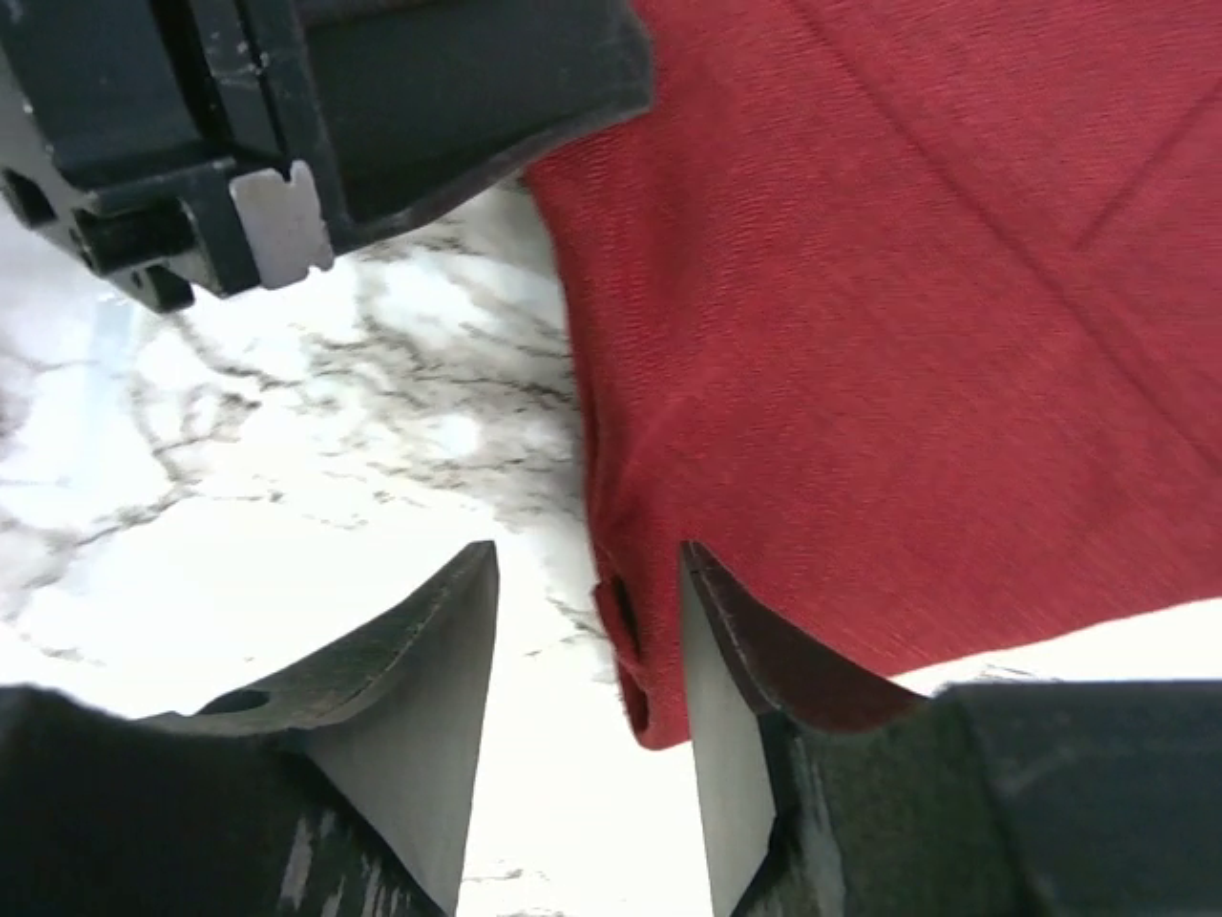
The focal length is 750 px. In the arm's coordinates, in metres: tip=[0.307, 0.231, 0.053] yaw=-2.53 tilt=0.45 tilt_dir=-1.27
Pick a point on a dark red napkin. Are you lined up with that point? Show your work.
Dark red napkin: at (892, 272)
Going straight down, the gripper lands at: (567, 477)
Error right in the picture ≈ 0.077 m
Error up in the picture ≈ 0.047 m
Picture right, in the arm's axes = (cos(yaw), sin(yaw)) = (cos(-2.53), sin(-2.53)) = (-0.819, -0.574)
Picture up, in the arm's axes = (-sin(yaw), cos(yaw)) = (0.574, -0.819)
Move = error right * picture right + error up * picture up = 0.077 * (-0.819, -0.574) + 0.047 * (0.574, -0.819) = (-0.036, -0.083) m
Target = tip + move = (0.307, 0.231) + (-0.036, -0.083) = (0.271, 0.148) m
Distance to move = sqrt((-0.036)^2 + (-0.083)^2) = 0.090 m
Lined up (within 0.02 m)? 0.090 >= 0.02, so no
